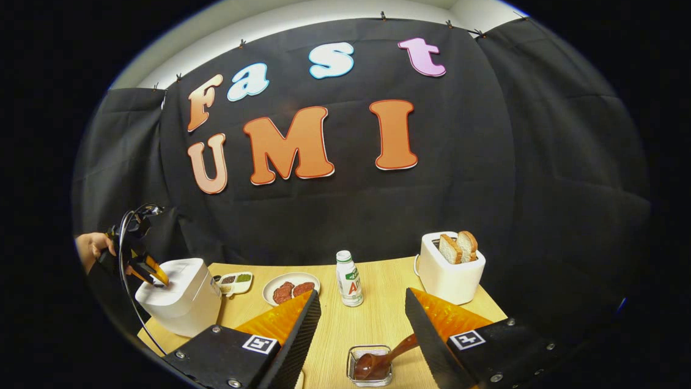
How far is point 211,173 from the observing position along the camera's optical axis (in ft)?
2.435

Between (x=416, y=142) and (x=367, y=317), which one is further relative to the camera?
(x=416, y=142)

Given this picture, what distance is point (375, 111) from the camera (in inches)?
26.05

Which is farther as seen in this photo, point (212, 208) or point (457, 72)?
point (212, 208)

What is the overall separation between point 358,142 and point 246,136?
0.460m

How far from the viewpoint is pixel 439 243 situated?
1.485 ft

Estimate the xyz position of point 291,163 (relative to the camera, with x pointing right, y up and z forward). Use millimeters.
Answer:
(-207, 135, 723)

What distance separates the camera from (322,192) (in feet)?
2.427

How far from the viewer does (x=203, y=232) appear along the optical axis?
806 mm

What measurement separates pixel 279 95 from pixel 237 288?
855 mm

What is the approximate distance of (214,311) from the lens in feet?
1.265

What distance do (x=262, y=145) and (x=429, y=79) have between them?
0.743 metres

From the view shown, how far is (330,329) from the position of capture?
373 mm

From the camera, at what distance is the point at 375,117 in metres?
0.671

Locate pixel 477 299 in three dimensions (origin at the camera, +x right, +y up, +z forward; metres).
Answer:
(0.342, -0.307, 0.356)

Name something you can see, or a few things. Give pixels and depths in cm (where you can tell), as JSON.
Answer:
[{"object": "small wire holder", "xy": [380, 381]}, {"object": "table", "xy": [381, 323], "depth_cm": 37.2}]

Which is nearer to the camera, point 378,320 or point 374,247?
point 378,320

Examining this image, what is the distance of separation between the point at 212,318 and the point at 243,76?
1048mm
